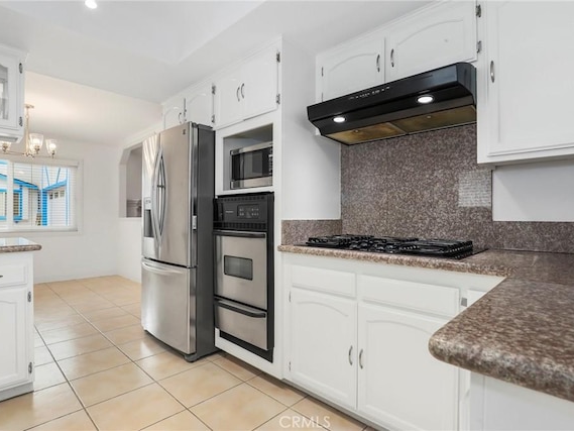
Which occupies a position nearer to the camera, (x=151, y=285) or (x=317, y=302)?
(x=317, y=302)

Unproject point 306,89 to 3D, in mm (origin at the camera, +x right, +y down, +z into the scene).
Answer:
(136, -881, 2304)

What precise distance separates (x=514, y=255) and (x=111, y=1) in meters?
2.73

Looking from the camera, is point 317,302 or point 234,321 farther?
point 234,321

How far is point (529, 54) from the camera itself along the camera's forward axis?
1.46 m

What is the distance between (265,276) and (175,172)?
3.71 ft

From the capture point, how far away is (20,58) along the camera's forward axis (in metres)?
2.28

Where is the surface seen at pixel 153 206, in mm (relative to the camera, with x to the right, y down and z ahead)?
(-1120, -77, 2805)

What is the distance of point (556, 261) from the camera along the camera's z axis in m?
1.31

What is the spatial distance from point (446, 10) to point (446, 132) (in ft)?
2.17

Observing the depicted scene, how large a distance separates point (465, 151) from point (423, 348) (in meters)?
1.19

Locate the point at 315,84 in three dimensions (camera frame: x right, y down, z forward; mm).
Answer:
(204, -939, 2359)

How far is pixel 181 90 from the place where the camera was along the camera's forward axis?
9.97 feet

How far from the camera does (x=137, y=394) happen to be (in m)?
2.06

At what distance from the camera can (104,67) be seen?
8.22ft

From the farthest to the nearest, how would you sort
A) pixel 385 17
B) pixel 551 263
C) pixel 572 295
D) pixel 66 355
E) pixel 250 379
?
1. pixel 66 355
2. pixel 250 379
3. pixel 385 17
4. pixel 551 263
5. pixel 572 295

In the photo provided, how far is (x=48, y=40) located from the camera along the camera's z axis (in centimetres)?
212

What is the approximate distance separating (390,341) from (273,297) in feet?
2.70

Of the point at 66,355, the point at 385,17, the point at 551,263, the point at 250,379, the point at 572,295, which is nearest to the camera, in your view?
the point at 572,295

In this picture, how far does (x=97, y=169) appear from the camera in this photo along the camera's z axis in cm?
587

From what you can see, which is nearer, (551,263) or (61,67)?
(551,263)

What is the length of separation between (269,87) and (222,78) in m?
0.60

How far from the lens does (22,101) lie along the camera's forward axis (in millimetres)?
2273
